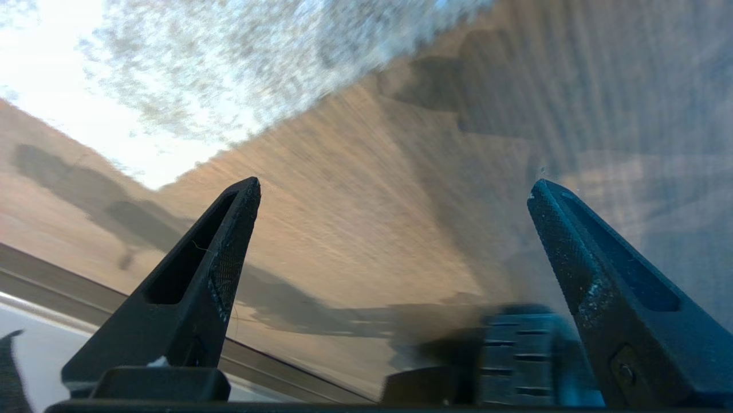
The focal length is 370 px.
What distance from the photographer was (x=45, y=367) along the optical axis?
1.714 feet
